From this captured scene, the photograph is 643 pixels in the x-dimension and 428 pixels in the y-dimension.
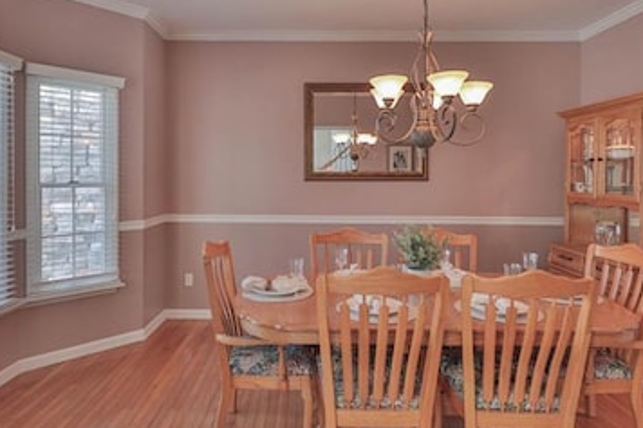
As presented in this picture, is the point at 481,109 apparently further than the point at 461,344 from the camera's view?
Yes

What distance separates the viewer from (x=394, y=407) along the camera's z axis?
7.06 ft

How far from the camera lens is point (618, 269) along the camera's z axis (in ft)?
8.86

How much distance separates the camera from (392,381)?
2093 mm

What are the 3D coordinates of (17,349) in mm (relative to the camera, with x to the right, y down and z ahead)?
(-2088, 910, 3499)

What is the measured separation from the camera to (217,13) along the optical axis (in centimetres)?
403

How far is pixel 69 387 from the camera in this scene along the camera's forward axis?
3.35m

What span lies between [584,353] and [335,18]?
10.6ft

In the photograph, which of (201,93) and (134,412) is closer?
(134,412)

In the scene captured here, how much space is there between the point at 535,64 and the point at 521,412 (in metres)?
3.53

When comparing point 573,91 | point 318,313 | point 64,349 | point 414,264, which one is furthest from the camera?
point 573,91

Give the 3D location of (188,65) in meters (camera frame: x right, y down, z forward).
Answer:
(-1.26, -1.42, 4.60)

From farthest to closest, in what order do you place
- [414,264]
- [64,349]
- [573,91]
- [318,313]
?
[573,91] → [64,349] → [414,264] → [318,313]

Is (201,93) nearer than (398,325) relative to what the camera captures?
No

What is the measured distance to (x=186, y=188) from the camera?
4.71 meters

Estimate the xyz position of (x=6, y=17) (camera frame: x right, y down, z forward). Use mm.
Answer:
(-2094, -1318, 3195)

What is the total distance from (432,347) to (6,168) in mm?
2897

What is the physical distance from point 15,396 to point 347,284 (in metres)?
2.53

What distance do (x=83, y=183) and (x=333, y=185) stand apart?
2.14 m

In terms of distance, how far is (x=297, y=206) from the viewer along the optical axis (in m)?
4.73

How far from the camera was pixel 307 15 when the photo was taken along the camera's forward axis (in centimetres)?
408

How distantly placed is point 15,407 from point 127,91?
2350 mm

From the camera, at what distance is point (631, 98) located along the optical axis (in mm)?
3393
